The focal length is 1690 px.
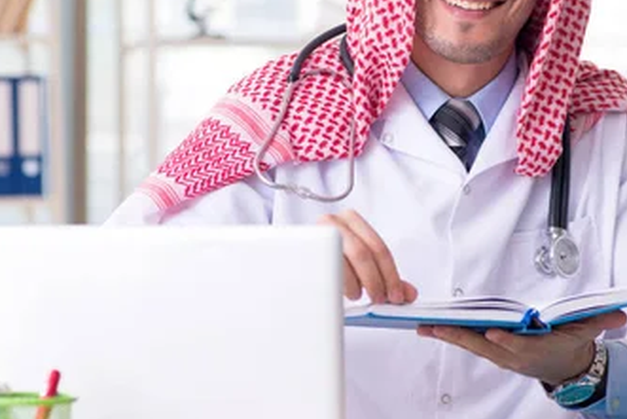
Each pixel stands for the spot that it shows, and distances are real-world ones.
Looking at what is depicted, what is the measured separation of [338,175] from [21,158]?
203 centimetres

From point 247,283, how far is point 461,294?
841 mm

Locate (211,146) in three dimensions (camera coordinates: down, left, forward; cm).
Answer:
(-9, 15, 251)

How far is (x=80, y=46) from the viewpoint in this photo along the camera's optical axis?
4.91 metres

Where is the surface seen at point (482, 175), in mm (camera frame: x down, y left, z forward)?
(-51, -250, 2506)

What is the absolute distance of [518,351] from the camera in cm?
197

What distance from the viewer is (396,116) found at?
2.53 meters

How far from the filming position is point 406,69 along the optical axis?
260 cm

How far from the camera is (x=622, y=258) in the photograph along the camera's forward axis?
2.50 meters

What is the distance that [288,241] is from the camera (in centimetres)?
168

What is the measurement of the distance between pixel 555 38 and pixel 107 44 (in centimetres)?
261

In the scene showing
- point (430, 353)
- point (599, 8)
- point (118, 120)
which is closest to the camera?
point (430, 353)

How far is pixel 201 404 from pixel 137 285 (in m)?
0.14

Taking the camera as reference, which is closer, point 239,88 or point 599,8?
point 239,88

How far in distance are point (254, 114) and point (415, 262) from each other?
33 centimetres

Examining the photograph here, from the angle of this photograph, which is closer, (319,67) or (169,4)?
(319,67)

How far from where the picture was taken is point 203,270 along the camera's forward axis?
5.54 feet

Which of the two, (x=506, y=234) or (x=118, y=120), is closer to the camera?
(x=506, y=234)

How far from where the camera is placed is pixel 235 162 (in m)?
2.48

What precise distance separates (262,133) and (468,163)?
32cm

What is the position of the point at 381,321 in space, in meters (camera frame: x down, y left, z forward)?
(0.12, -0.07, 1.83)

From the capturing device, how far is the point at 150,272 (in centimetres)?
169

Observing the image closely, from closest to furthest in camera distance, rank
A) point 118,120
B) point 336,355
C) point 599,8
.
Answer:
1. point 336,355
2. point 118,120
3. point 599,8
